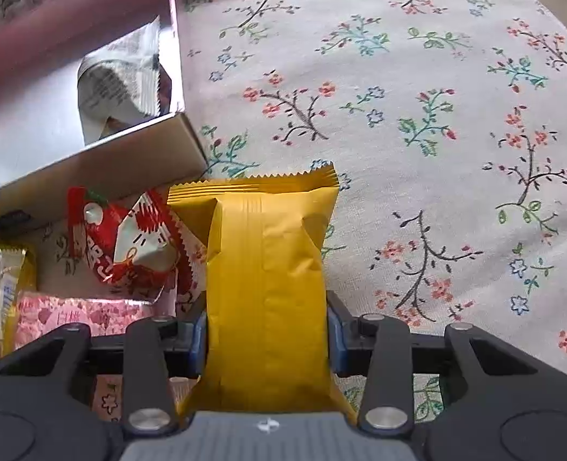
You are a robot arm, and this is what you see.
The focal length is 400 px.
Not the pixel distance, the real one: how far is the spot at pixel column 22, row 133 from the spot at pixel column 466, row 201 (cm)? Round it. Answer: 30 cm
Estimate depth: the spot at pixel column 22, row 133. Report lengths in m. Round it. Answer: 0.25 m
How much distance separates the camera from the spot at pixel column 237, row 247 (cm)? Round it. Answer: 11 cm
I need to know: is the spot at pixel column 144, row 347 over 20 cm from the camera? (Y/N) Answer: N
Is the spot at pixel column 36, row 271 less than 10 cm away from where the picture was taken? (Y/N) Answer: N
